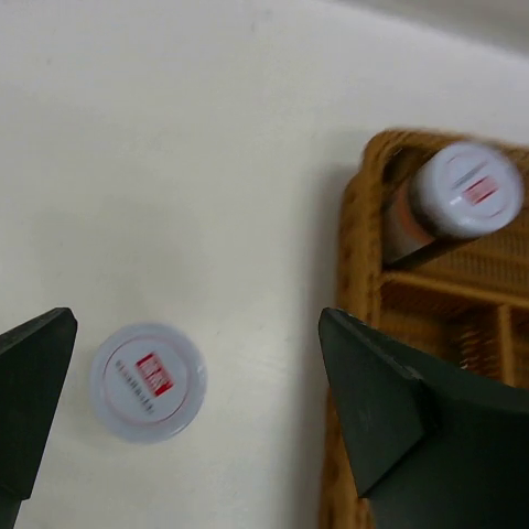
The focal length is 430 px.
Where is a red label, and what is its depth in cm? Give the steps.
Location: (149, 366)
Edges: (144, 358), (165, 391)
Apparent size = √((165 - 144)² + (391 - 358)²) = 39 px
Actual size ≈ 2.0 cm
Depth = focal length × actual size / apparent size = 430 × 2.0 / 39 = 22.1 cm
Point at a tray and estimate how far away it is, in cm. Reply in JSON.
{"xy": [485, 308], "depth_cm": 30.1}
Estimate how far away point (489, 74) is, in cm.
43.4
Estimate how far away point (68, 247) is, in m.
0.336
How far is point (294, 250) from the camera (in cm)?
35.4
